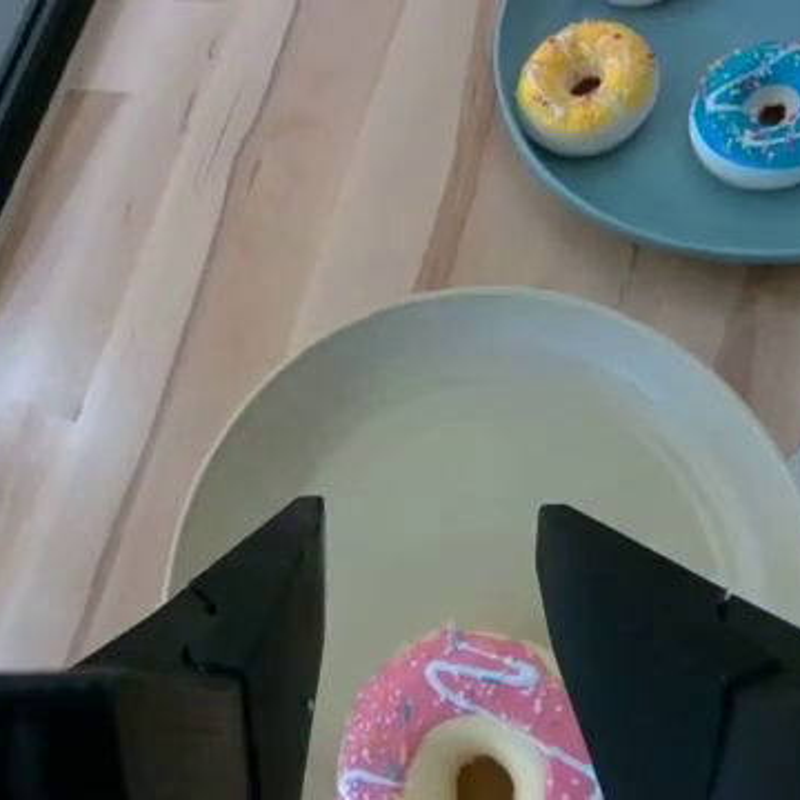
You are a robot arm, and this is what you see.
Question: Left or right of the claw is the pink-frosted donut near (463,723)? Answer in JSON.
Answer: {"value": "right"}

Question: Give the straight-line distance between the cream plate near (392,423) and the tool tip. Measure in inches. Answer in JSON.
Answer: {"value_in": 5.6}

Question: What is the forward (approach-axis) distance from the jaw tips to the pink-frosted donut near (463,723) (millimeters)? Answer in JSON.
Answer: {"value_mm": 53}

